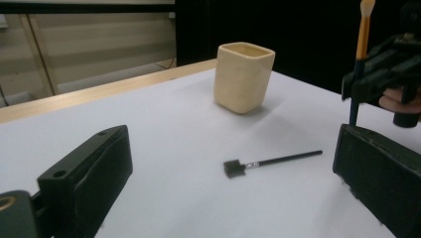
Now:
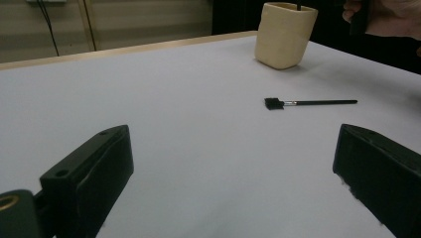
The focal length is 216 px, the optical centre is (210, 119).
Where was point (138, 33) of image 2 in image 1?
[97, 56]
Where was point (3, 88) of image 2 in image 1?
out of view
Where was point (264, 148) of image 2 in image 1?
out of view
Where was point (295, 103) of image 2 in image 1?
[257, 164]
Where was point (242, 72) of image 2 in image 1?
[200, 123]
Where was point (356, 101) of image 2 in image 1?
[321, 152]
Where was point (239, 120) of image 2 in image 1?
[194, 201]
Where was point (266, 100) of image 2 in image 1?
[226, 165]
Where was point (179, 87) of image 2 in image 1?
hidden
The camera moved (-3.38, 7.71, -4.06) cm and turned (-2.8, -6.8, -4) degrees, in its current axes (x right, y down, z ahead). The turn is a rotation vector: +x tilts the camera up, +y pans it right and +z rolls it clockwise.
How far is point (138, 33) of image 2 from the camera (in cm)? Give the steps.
Same point in image 1: (97, 56)
Lens distortion: small
With the camera's turn undone = (97, 56) rotated by (2.8, 6.8, 4) degrees = (131, 41)
Disparity in y = 41 − 33 = 8 px, too small to triangulate
Depth ≈ 150.7 cm
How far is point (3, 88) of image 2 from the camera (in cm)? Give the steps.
Same point in image 1: out of view, so can't triangulate
Depth ≈ 29.2 cm
